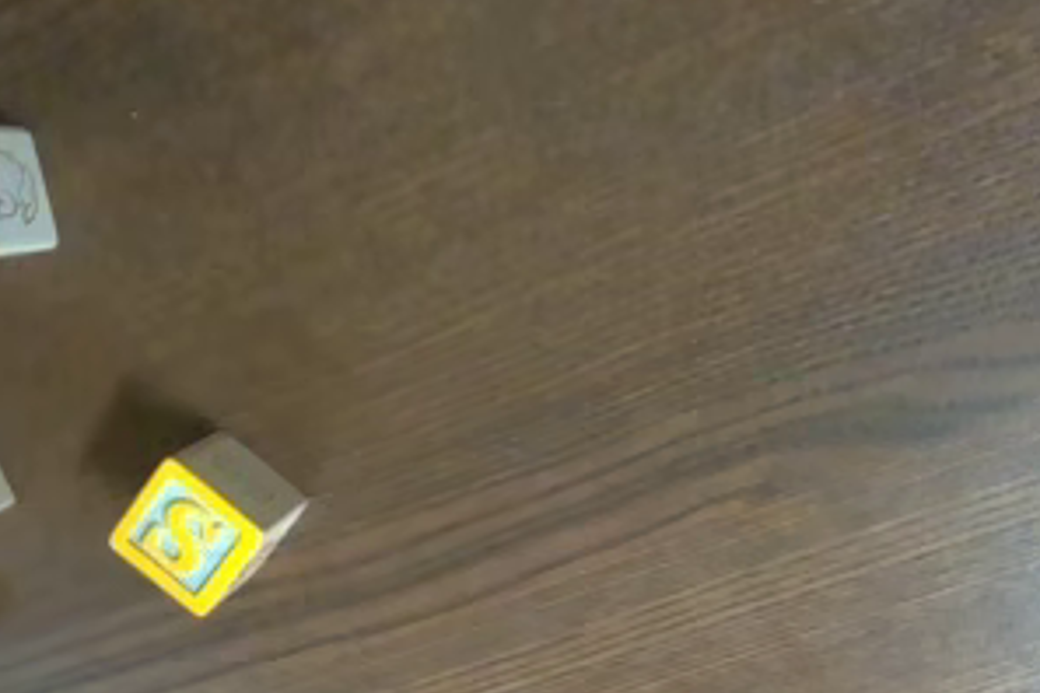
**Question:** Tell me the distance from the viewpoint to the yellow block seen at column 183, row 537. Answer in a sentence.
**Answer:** I'd say 28.0 centimeters.

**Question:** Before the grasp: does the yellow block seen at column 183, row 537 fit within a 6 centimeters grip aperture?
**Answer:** yes

